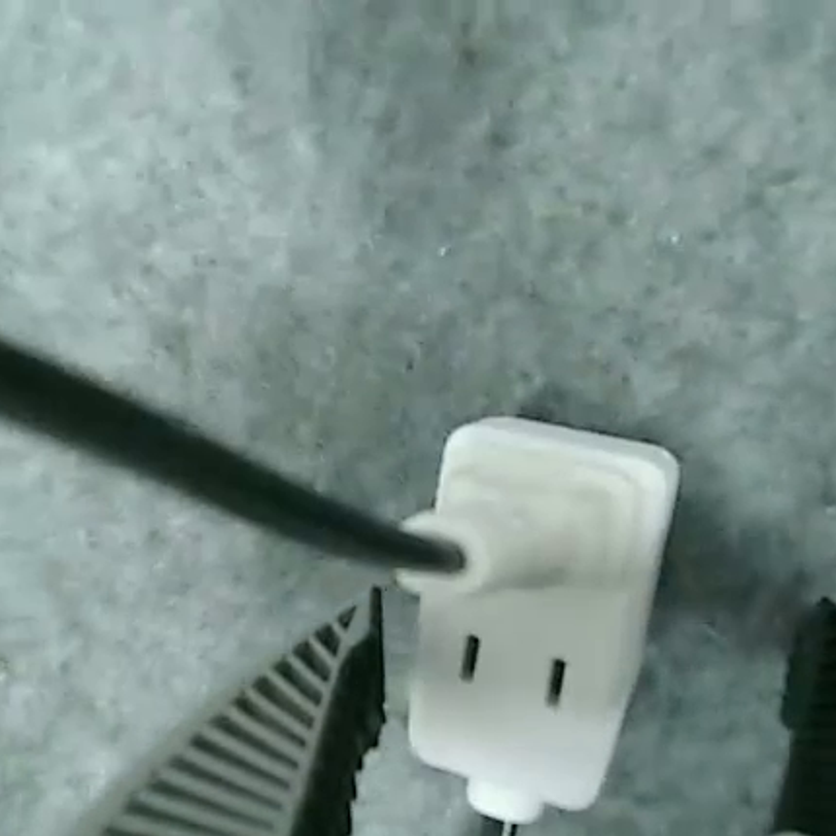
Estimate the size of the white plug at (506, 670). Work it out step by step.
Real span ≈ 5.1 cm
Edge pixels: (477, 809), (557, 428)
Span in pixels = sqrt((557 - 477)^2 + (809 - 428)^2) = 389 px
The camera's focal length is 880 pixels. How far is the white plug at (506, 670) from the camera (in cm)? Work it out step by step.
Distance from the camera = focal length * real span / span in pixels = 880 * 5.1 / 389 = 11.5 cm
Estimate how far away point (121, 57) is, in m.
0.13
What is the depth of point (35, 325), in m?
0.14
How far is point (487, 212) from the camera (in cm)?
12.0
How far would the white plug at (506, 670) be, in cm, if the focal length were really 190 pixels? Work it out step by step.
Distance from the camera = focal length * real span / span in pixels = 190 * 5.1 / 389 = 2.5 cm
